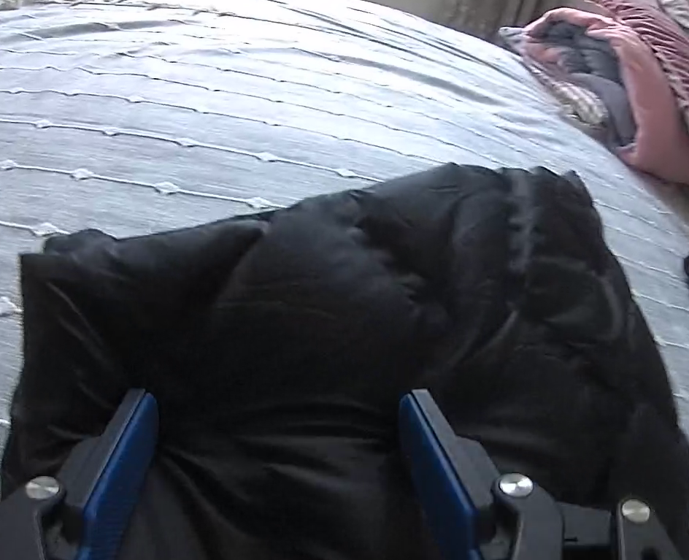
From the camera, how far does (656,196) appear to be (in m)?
0.82

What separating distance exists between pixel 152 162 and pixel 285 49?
42.0 centimetres

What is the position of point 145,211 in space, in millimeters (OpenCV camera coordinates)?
(-150, -53, 317)

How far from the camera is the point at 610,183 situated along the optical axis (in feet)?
2.40

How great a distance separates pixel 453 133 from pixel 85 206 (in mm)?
493

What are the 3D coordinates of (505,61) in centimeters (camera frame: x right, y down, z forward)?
(51.3, -65.6, 120.6)

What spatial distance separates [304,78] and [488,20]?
211.7cm

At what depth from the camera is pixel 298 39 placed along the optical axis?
2.409ft

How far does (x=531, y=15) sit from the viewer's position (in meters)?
2.07

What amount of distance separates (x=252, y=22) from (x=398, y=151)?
1.558 feet

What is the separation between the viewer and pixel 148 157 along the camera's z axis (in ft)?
1.19

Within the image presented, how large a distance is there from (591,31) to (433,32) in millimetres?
474

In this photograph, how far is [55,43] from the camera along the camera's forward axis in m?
0.51

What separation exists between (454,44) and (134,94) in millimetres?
1000

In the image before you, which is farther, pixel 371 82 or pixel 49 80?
pixel 371 82

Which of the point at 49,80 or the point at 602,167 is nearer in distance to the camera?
the point at 49,80

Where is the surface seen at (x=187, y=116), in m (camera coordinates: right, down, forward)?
(-0.160, -0.174, 0.433)

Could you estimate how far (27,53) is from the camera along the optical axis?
1.526 ft

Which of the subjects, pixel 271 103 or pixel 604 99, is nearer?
pixel 271 103

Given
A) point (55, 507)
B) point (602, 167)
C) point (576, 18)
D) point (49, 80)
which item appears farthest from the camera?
point (576, 18)

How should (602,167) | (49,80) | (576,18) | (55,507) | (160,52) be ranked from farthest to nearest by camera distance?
(576,18)
(602,167)
(160,52)
(49,80)
(55,507)

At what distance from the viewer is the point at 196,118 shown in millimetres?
433

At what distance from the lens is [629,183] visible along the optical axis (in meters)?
0.78
